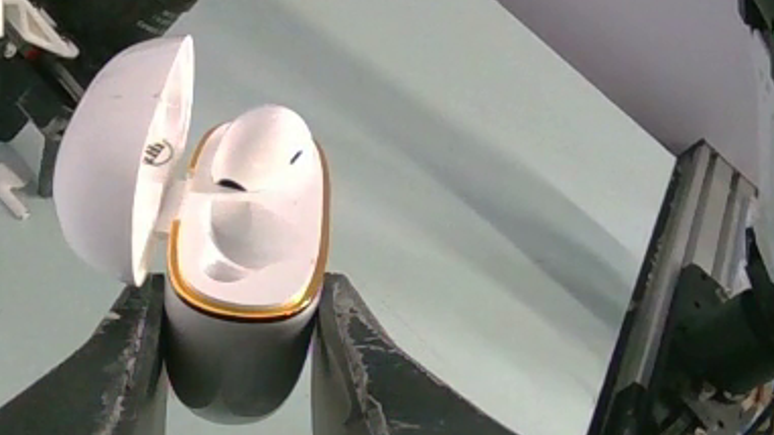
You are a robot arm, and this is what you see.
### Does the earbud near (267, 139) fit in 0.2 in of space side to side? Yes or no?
No.

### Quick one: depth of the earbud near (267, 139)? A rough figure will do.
The camera is 14 cm from the earbud near (267, 139).

